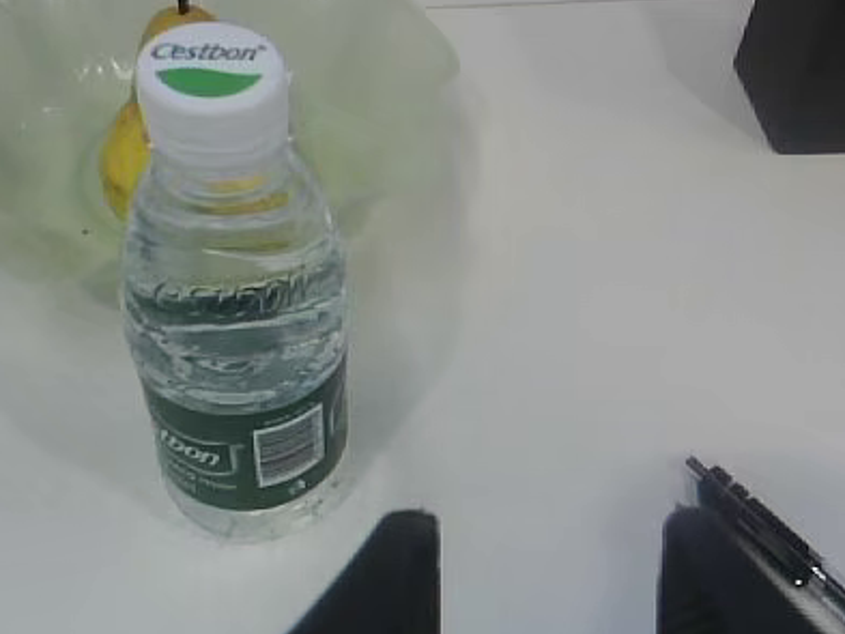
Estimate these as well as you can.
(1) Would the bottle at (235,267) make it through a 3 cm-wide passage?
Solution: No
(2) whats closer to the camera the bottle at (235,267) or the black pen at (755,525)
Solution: bottle
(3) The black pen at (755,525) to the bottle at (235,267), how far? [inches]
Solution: 8
